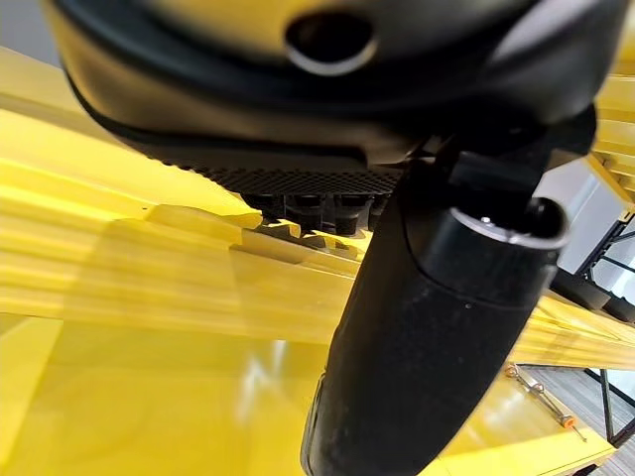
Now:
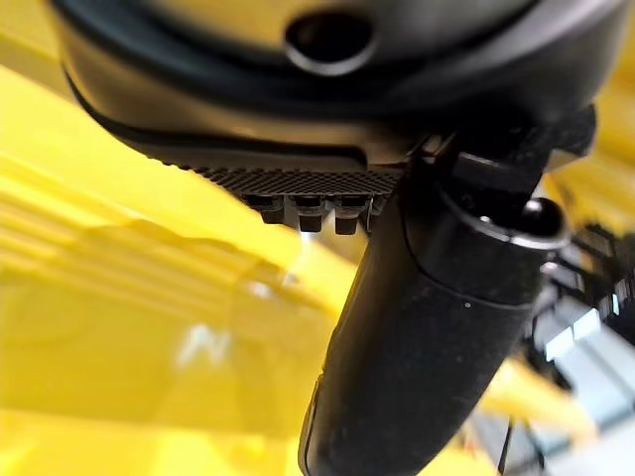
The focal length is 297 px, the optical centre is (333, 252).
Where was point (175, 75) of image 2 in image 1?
on the gripper
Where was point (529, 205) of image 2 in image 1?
on the gripper
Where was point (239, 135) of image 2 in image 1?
on the gripper
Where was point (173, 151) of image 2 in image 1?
on the gripper
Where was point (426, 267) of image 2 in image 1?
on the gripper
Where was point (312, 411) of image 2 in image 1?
on the gripper
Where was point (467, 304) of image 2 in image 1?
on the gripper
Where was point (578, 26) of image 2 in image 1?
on the gripper
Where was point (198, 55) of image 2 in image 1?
on the gripper
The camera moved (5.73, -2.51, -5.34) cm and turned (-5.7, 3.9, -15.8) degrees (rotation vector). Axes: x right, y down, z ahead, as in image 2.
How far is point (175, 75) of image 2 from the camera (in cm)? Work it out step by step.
Match in image 1: it moves with the camera, so can't triangulate
Depth by eye ≈ 4.7 cm
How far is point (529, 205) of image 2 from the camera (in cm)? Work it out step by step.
Match in image 1: it moves with the camera, so can't triangulate
Depth by eye ≈ 6.1 cm
